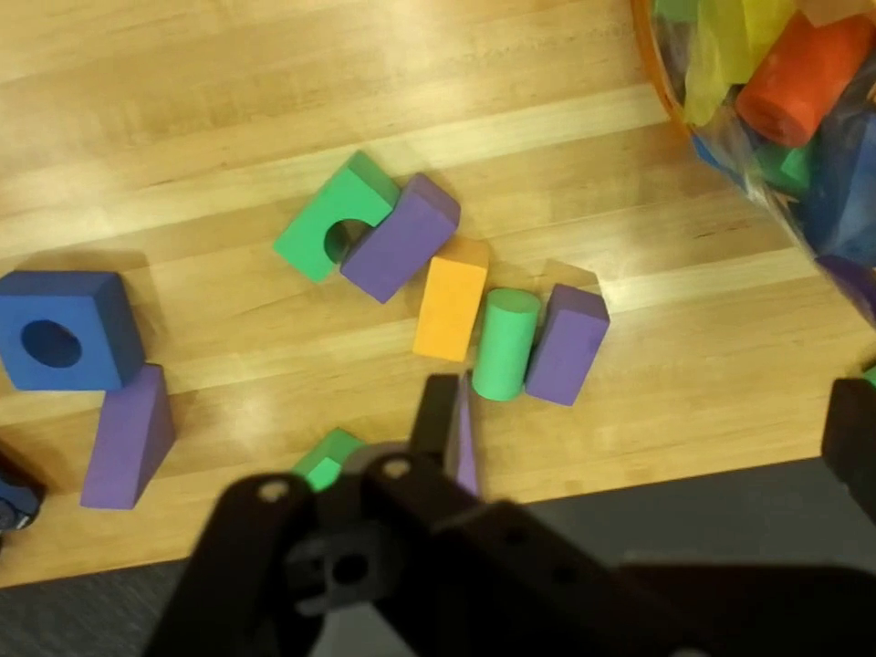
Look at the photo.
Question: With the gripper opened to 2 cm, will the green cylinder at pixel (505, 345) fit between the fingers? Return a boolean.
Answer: False

